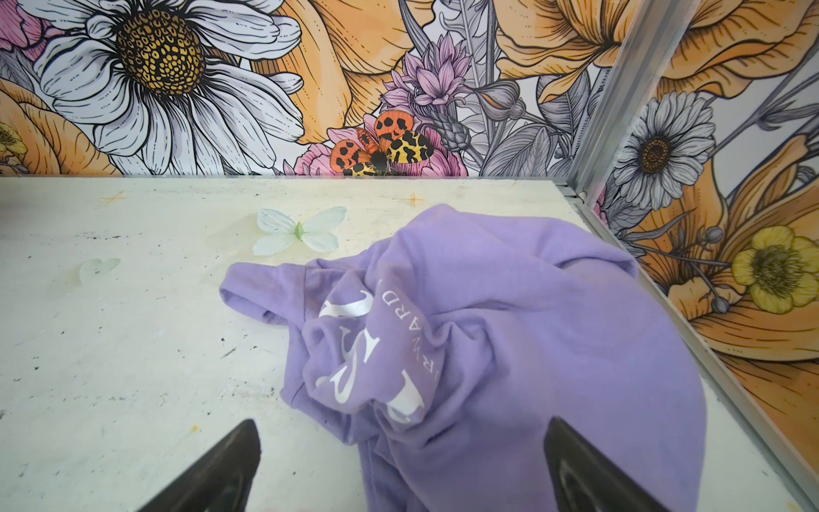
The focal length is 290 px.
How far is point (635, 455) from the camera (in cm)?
15.4
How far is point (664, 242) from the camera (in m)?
0.33
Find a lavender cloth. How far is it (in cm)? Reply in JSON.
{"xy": [487, 324], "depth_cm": 15.1}
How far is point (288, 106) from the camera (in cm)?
38.3
